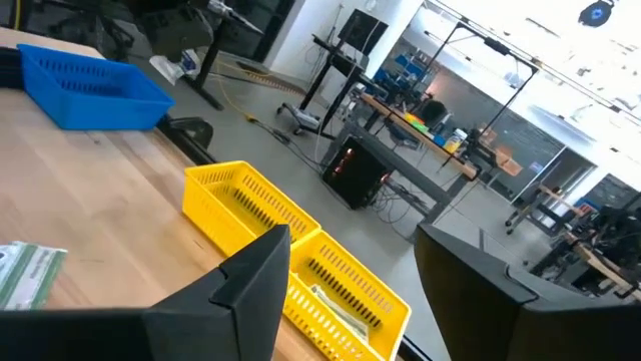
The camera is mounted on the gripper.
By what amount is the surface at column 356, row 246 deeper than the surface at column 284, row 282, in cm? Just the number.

225

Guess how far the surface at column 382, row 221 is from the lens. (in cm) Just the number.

295

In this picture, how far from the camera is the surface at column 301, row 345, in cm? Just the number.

34

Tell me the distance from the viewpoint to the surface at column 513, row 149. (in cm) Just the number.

454

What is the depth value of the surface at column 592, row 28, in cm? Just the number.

377

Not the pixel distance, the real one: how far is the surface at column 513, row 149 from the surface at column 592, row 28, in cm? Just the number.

163

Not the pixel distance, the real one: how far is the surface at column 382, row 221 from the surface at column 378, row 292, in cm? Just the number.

260

